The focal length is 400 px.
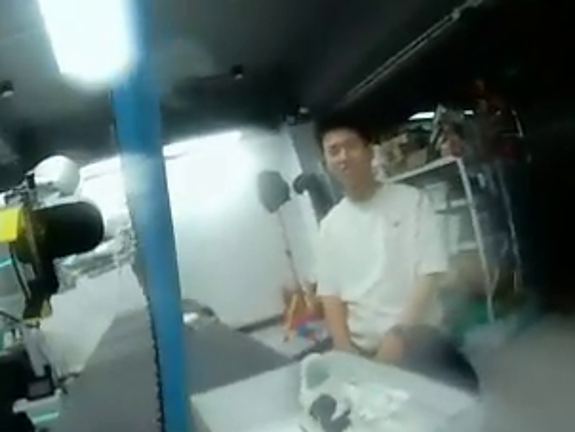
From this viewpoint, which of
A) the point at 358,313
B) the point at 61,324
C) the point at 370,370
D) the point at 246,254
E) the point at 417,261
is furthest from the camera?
the point at 246,254

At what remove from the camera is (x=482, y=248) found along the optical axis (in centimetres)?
303.2

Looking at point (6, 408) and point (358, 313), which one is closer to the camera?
point (358, 313)

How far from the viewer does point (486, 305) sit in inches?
118.64

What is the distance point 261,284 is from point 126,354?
10.420 feet

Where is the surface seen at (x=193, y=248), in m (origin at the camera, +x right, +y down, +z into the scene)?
(-1.095, 0.371, 4.584)

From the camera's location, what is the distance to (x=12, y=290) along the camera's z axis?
510mm

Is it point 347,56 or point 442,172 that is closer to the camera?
point 442,172

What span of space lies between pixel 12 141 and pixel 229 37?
107.16 inches

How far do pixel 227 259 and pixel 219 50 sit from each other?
2451 millimetres

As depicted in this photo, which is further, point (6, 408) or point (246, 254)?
point (246, 254)

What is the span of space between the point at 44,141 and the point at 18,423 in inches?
140.44

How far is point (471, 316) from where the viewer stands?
304.7cm

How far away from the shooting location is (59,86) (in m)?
3.658

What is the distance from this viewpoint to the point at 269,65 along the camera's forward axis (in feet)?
16.627

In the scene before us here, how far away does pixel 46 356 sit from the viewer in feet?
10.726

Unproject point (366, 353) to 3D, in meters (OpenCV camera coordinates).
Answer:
(0.292, 0.461, 1.341)

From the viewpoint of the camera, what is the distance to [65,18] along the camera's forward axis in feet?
6.144

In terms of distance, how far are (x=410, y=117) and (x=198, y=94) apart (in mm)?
2607

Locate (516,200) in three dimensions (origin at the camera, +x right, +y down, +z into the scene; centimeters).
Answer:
(200.5, -23.4, 309.0)

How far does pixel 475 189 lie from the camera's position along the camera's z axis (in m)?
3.033

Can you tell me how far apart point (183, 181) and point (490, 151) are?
11.179ft

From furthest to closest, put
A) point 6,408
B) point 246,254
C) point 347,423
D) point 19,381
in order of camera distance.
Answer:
1. point 246,254
2. point 19,381
3. point 6,408
4. point 347,423
